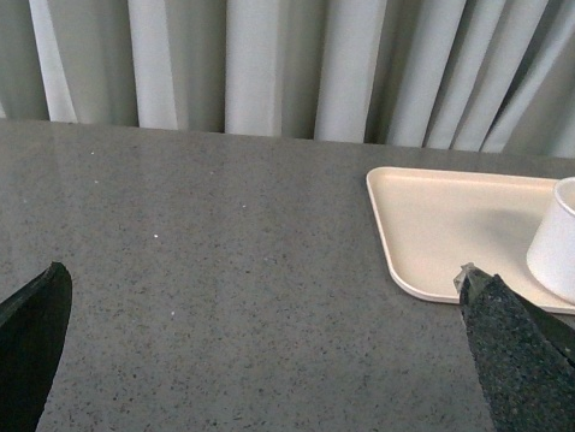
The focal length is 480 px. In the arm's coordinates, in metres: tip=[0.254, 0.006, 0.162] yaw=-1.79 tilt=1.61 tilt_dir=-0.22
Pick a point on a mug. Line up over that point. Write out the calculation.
Mug: pixel (564, 256)
Where the gripper would land: below the image
Gap right in the image ≈ 0.286 m
Gap up in the image ≈ 0.241 m
Image right, in the arm's axes = (cos(yaw), sin(yaw)) = (cos(-1.79), sin(-1.79)) = (-0.217, -0.976)
Image up, in the arm's axes = (-sin(yaw), cos(yaw)) = (0.976, -0.217)
Move = gap right × image right + gap up × image up = 0.286 × (-0.217, -0.976) + 0.241 × (0.976, -0.217) = (0.173, -0.331) m
Target = tip + move = (0.254, 0.006) + (0.173, -0.331) = (0.427, -0.325) m
Distance to move = √(0.173² + (-0.331)²) = 0.373 m
Lined up before moving (within 0.02 m)? 0.373 ≥ 0.02, so no
